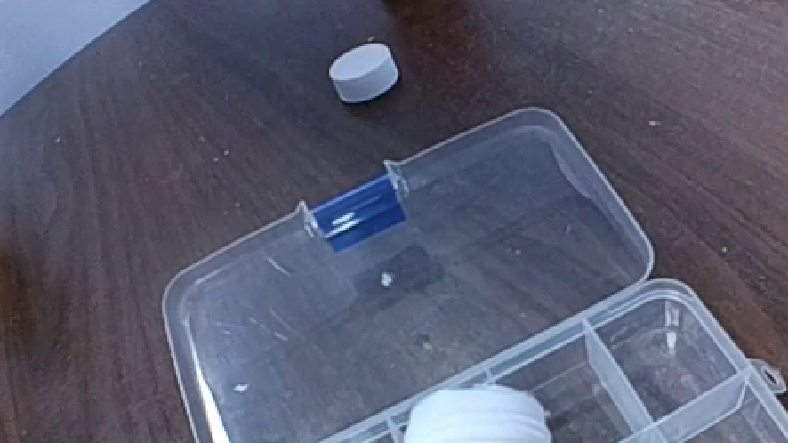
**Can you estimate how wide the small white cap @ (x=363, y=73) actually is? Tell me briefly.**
roughly 2.7 centimeters

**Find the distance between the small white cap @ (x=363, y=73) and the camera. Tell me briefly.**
24.1 centimeters.

